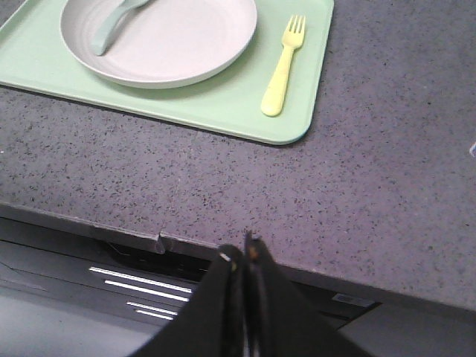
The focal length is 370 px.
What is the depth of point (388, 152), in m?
0.37
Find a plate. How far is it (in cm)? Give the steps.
Location: (172, 44)
Edge pixels: (65, 44), (247, 44)
Size in pixels = 247 − 65 = 182 px
Actual size ≈ 19.7 cm
Distance from the camera = focal length × actual size / size in pixels = 370 × 19.7 / 182 = 40.0 cm
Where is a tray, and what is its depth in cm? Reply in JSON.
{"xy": [37, 63], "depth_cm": 41.6}
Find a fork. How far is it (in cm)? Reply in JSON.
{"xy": [293, 36], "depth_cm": 44.8}
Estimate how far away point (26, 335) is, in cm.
96.5
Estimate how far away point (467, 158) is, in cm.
36.6
